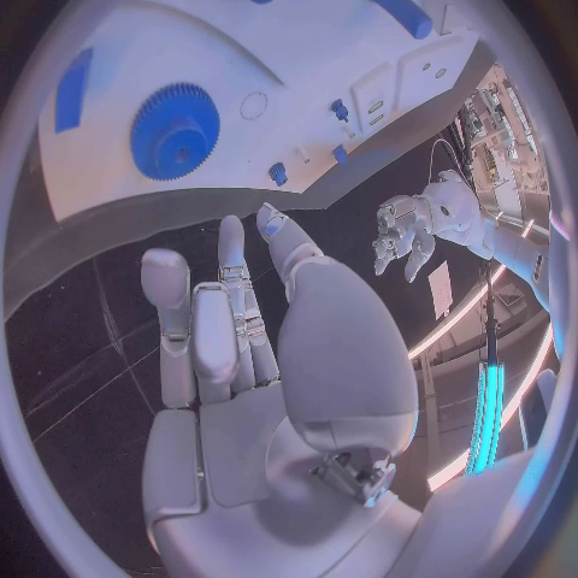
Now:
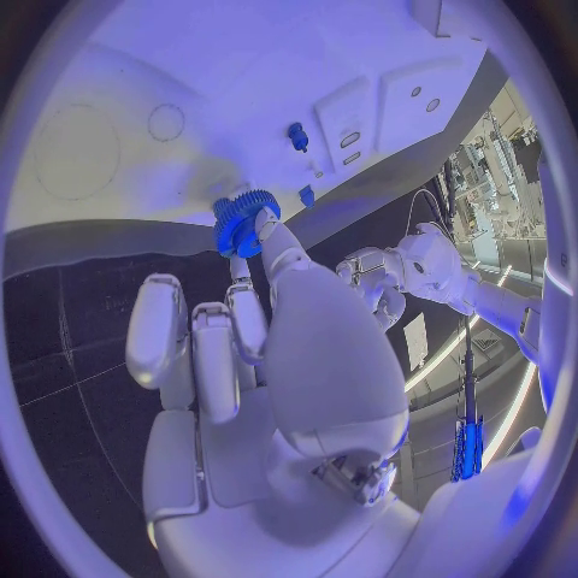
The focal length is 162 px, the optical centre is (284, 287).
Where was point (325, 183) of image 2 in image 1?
[354, 141]
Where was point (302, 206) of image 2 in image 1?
[335, 162]
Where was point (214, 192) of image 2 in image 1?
[274, 158]
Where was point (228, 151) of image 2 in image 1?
[290, 125]
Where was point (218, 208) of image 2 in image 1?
[273, 172]
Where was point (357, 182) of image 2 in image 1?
[379, 137]
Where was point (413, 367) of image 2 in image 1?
[438, 316]
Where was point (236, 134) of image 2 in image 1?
[298, 112]
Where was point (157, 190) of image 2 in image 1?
[233, 160]
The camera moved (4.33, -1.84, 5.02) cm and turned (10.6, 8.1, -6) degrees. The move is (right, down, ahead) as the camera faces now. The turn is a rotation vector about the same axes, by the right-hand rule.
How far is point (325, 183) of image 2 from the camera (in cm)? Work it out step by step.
In image 1: (354, 141)
Lens distortion: too large to triangulate
Depth ≈ 23.2 cm
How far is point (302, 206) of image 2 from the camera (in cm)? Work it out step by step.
In image 1: (335, 162)
Lens distortion: too large to triangulate
Depth ≈ 27.8 cm
